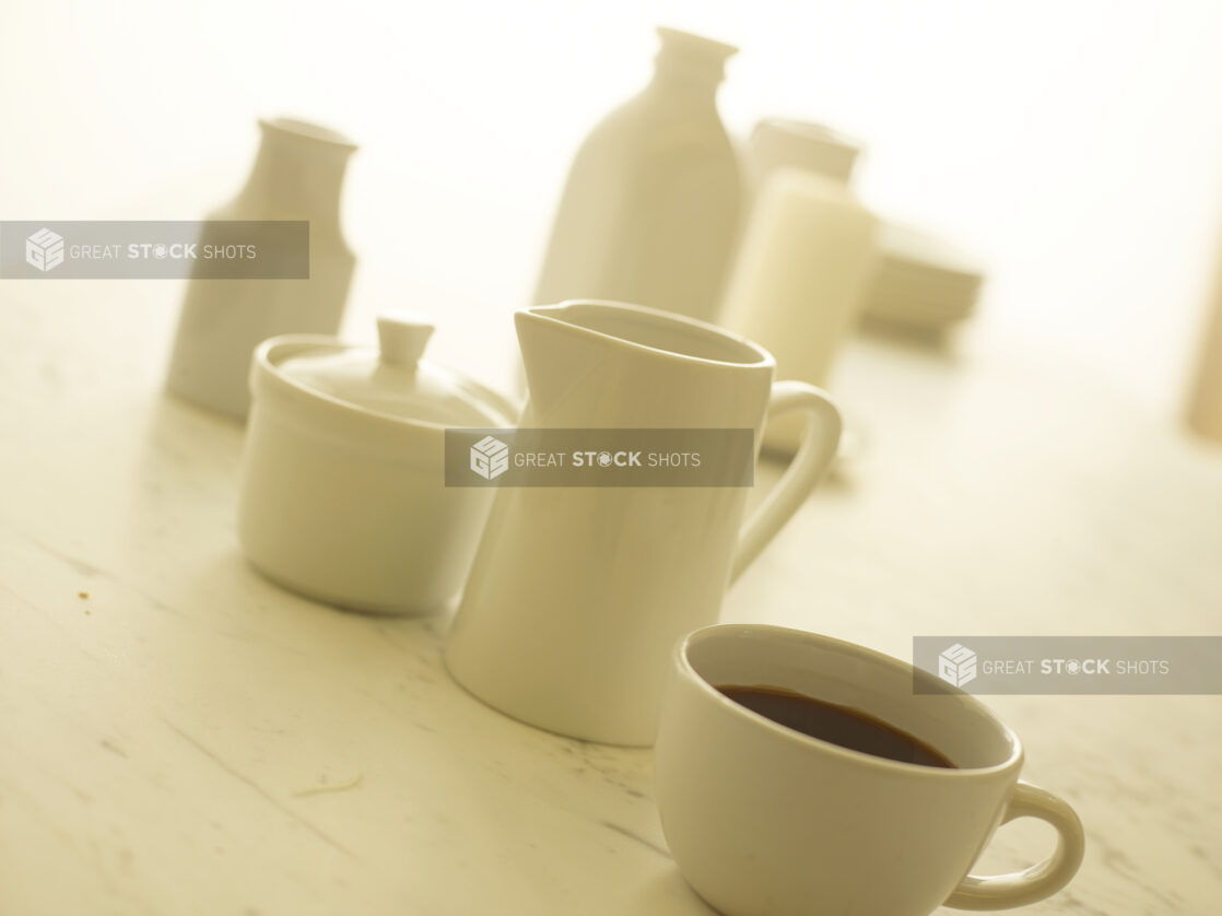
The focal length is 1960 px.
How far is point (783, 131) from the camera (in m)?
0.906
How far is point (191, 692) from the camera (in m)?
0.528
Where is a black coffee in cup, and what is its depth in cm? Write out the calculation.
Location: (835, 724)
Edge pixels: (720, 687), (952, 765)
Size in the image = sqrt((952 - 720)^2 + (765 - 687)^2) = 245 px
Physical size ≈ 6.3 cm
Depth = focal length * physical size / size in the image = 1960 * 6.3 / 245 = 50.4 cm
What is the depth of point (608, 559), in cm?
54.0
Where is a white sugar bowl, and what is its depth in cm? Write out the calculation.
Location: (361, 470)
Edge pixels: (345, 343), (378, 612)
Size in the image = sqrt((378 - 345)^2 + (612 - 343)^2) = 271 px
Physical size ≈ 8.1 cm
Depth = focal length * physical size / size in the image = 1960 * 8.1 / 271 = 58.6 cm
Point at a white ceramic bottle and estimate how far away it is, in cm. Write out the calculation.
Location: (268, 304)
Edge pixels: (207, 404), (331, 131)
Size in the image = sqrt((331 - 207)^2 + (404 - 131)^2) = 300 px
Physical size ≈ 11.0 cm
Depth = focal length * physical size / size in the image = 1960 * 11.0 / 300 = 71.9 cm
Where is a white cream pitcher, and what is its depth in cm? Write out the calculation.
Location: (621, 543)
Edge pixels: (533, 724), (705, 324)
Size in the image = sqrt((705 - 533)^2 + (724 - 324)^2) = 435 px
Physical size ≈ 12.1 cm
Depth = focal length * physical size / size in the image = 1960 * 12.1 / 435 = 54.5 cm
